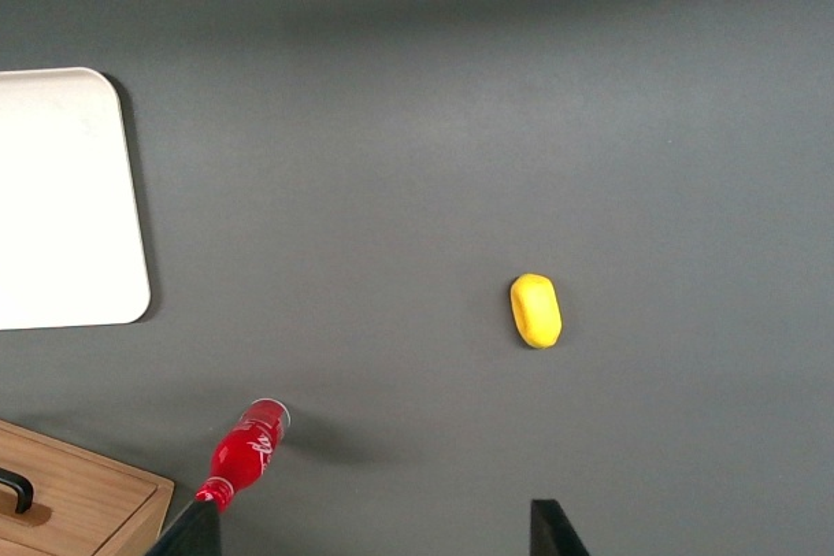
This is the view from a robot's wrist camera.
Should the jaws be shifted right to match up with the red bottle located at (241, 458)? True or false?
False

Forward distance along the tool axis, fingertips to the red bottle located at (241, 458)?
Estimated 32.7 cm.

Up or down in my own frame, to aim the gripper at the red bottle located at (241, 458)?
Move the gripper down.

